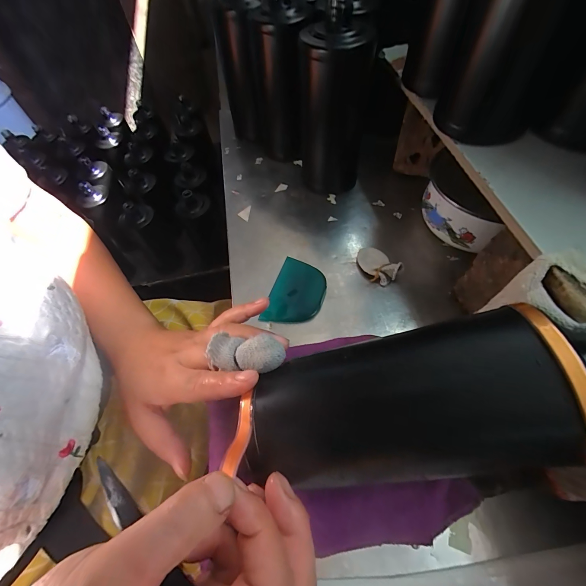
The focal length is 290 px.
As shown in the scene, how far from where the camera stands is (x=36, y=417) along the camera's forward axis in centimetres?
18.4

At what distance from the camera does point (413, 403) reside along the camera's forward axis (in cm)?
15.4

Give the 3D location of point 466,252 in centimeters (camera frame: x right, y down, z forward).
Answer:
(19.7, -4.7, 33.0)

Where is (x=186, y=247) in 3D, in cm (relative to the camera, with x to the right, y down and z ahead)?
(-27.0, -11.6, 73.7)

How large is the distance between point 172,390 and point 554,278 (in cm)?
24.6

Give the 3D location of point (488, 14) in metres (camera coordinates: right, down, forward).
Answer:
(0.145, -0.207, 0.216)

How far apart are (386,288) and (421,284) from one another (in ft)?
0.178

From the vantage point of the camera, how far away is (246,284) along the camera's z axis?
13.47 inches

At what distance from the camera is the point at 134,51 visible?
4.138 feet

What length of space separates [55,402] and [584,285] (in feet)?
1.080

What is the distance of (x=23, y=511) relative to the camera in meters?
0.181

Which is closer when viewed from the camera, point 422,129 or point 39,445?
point 39,445

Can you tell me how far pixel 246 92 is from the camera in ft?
1.366

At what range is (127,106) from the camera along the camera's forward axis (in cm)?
142.8

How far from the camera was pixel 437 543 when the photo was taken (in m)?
0.213

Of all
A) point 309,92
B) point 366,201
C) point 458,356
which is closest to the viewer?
point 458,356

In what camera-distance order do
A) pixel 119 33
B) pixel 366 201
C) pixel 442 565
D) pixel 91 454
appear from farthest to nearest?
pixel 119 33 → pixel 366 201 → pixel 91 454 → pixel 442 565

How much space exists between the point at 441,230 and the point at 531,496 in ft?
0.820

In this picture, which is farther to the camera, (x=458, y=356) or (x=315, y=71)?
(x=315, y=71)

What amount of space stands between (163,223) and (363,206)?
53.0cm

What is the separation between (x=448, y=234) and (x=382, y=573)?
1.015ft

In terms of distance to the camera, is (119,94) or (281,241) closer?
(281,241)

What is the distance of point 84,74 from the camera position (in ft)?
4.253
